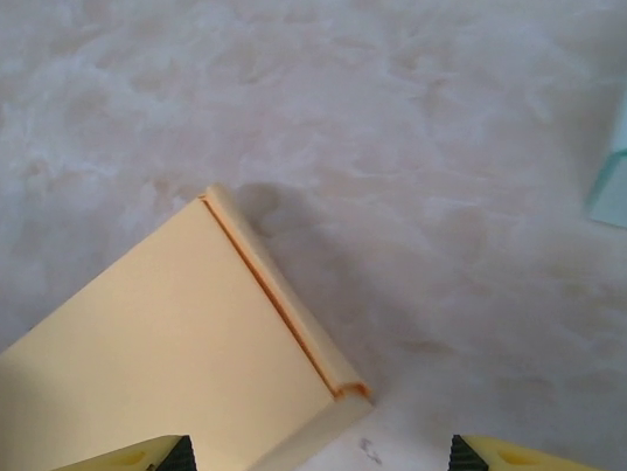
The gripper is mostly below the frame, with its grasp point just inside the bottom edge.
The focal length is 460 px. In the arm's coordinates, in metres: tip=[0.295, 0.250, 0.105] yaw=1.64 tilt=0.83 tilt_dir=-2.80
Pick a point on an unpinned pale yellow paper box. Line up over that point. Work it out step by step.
Unpinned pale yellow paper box: pixel (192, 339)
Where the gripper would land: (389, 452)
Error right in the image ≈ -0.064 m
Error up in the image ≈ 0.041 m
Image right, in the arm's axes = (cos(yaw), sin(yaw)) = (cos(1.64), sin(1.64)) = (-0.069, 0.998)
Image up, in the arm's axes = (-sin(yaw), cos(yaw)) = (-0.998, -0.069)
Move = error right × image right + error up × image up = -0.064 × (-0.069, 0.998) + 0.041 × (-0.998, -0.069) = (-0.037, -0.067) m
New position = tip + move = (0.295, 0.250) + (-0.037, -0.067) = (0.258, 0.183) m
Distance to move = √((-0.037)² + (-0.067)²) = 0.077 m
Lined up to begin with (within 0.02 m)? 0.077 ≥ 0.02, so no
